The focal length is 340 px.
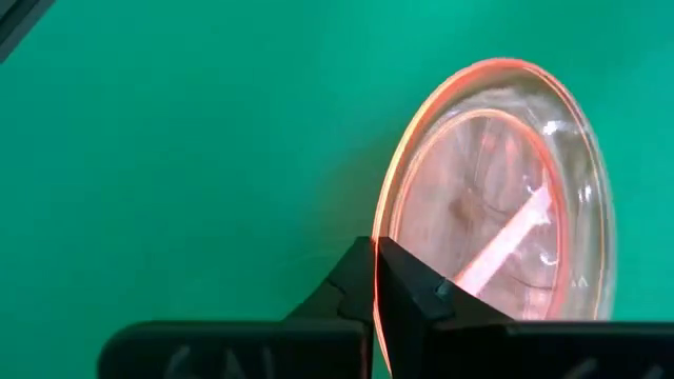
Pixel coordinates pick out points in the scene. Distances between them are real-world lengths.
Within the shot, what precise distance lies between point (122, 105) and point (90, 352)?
0.106m

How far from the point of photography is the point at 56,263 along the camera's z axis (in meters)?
0.139

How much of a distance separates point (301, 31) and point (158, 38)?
0.230 feet

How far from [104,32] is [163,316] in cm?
13.2

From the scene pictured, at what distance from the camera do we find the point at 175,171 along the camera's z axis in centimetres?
15.6

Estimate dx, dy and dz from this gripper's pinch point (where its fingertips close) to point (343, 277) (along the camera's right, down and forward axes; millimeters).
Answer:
(-9, 1, -33)

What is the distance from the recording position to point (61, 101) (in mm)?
148

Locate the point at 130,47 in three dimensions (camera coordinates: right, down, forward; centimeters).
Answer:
(-9.7, -6.7, 15.8)

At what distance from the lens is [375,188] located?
17.9 cm

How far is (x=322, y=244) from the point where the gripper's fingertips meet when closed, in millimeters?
62

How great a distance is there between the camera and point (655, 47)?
251 mm

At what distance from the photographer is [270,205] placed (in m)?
0.164

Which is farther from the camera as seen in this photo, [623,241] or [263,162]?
[623,241]

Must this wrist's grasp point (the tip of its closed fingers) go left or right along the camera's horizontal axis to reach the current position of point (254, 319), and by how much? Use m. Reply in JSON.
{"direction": "left", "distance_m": 0.049}

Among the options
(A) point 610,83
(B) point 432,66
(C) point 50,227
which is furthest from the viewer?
(A) point 610,83

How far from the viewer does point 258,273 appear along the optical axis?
0.159 m

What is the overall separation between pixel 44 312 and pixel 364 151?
0.156 m

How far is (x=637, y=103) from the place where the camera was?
239mm

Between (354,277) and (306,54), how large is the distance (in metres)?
0.140

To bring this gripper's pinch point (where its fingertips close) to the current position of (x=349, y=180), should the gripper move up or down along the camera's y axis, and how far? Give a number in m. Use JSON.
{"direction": "up", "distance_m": 0.024}

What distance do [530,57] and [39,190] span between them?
0.899ft

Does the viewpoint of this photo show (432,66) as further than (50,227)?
Yes

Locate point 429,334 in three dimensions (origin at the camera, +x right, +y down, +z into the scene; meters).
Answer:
(0.015, 0.024, 0.058)

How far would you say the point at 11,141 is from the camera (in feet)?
0.463

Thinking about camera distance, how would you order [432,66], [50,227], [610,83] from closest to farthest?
[50,227] → [432,66] → [610,83]

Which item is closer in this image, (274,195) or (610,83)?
(274,195)

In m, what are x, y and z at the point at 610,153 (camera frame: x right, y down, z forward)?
(0.181, -0.025, 0.226)
